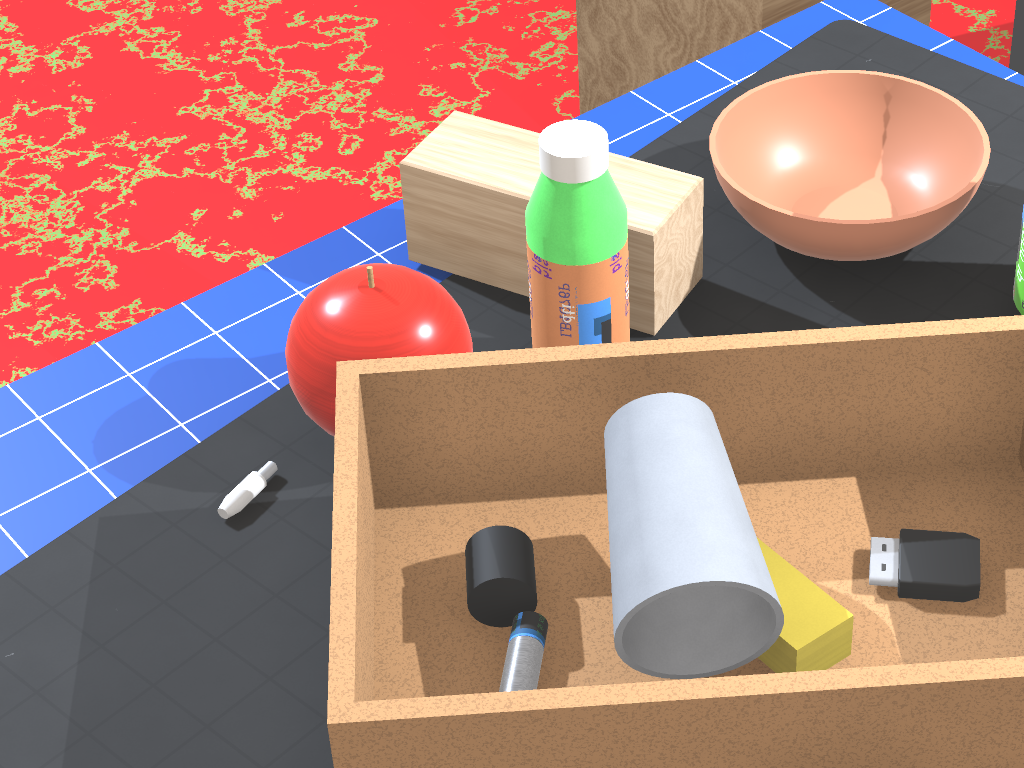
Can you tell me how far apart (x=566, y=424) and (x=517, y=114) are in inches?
72.42

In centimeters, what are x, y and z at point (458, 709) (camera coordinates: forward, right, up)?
(75.3, -1.9, -11.3)

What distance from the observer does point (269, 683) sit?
86.8cm

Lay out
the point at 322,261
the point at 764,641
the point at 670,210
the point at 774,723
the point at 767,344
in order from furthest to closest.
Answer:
the point at 322,261, the point at 670,210, the point at 767,344, the point at 764,641, the point at 774,723

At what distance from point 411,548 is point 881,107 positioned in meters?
0.37

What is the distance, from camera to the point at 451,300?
0.95 metres

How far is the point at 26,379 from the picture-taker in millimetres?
1030

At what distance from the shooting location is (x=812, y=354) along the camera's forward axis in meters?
0.90

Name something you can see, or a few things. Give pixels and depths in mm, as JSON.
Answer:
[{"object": "bottle", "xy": [577, 241], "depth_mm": 939}, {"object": "plug", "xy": [927, 565], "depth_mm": 882}]

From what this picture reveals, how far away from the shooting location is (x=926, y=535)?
0.90 metres

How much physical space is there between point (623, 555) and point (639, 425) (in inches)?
2.36

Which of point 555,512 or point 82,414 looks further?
point 82,414

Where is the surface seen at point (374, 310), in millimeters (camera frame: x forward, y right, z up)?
(930, -59, 32)

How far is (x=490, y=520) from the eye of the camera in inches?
36.63

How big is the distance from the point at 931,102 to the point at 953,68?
11.1 centimetres

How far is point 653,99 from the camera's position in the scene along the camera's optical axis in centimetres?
119.2

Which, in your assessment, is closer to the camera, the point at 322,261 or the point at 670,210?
the point at 670,210

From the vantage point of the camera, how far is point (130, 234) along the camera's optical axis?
256.5 cm
